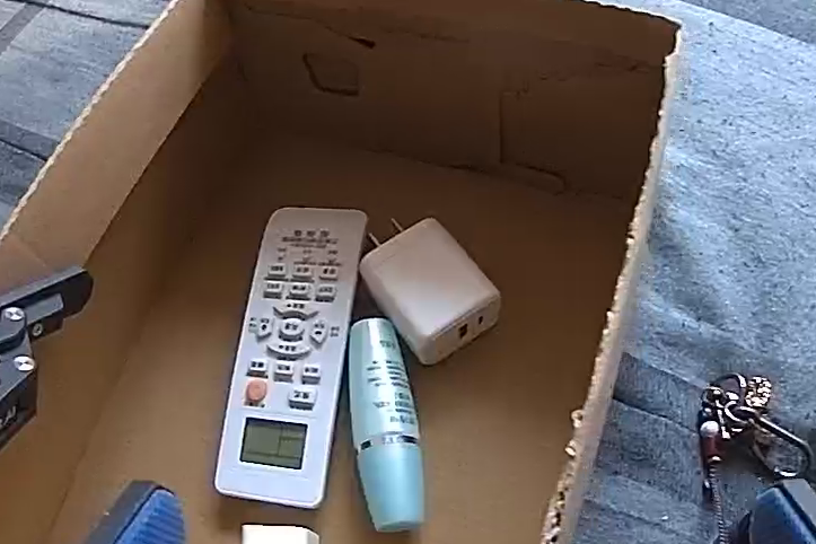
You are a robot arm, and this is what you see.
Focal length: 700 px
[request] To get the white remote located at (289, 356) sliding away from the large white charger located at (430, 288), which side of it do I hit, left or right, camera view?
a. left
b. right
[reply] b.
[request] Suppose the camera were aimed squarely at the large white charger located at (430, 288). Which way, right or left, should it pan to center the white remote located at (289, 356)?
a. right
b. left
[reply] b.
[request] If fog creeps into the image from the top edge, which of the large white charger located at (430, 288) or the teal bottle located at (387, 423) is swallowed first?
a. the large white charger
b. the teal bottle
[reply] a.
